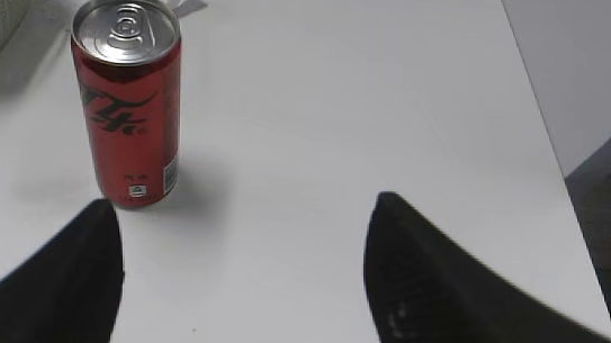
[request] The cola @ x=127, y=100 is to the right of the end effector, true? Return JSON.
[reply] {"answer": false}
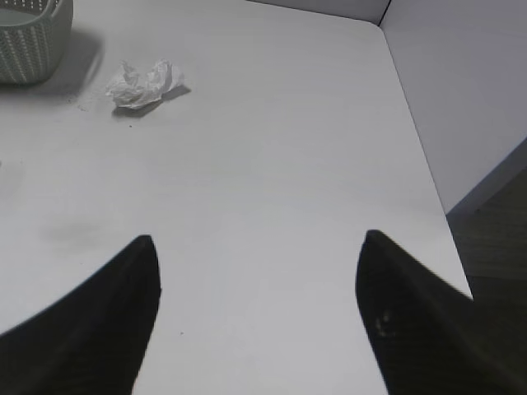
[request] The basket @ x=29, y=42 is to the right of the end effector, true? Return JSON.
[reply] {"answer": false}
